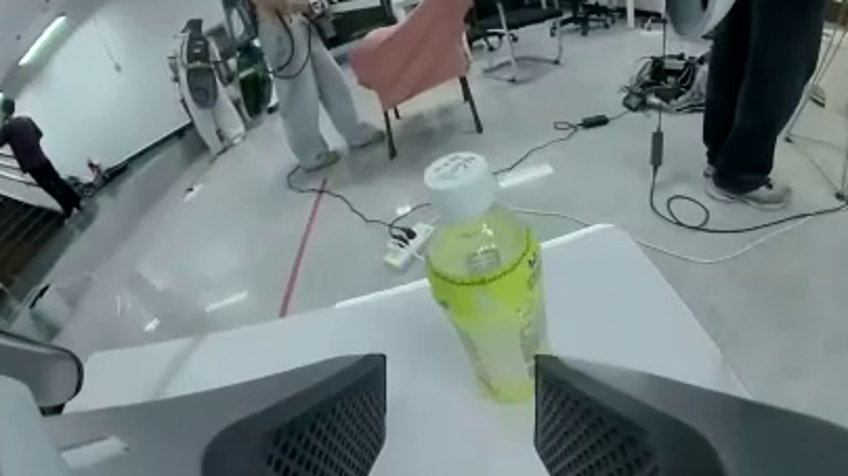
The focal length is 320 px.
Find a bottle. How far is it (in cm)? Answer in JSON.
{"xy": [483, 263], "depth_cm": 14.3}
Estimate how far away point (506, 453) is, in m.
0.212
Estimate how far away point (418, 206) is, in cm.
124.8
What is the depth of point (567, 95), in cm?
177.0
